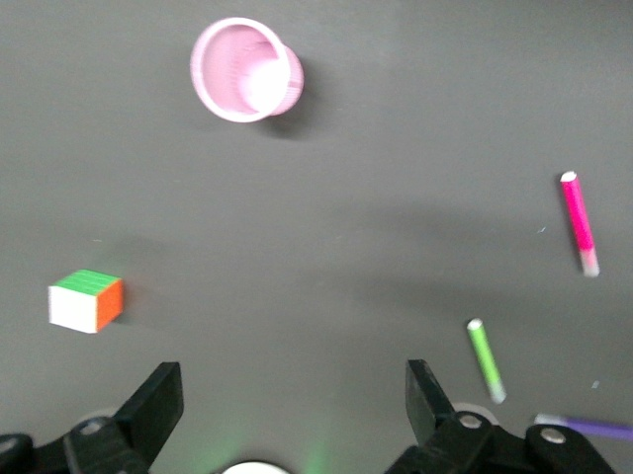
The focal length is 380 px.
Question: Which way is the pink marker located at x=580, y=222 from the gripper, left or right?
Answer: Right.

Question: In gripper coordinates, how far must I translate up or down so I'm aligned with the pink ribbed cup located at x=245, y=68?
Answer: Up: 23.5 cm.

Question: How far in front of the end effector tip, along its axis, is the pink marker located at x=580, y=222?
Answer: 28.0 cm.

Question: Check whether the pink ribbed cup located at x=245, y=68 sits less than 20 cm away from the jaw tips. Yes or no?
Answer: No.

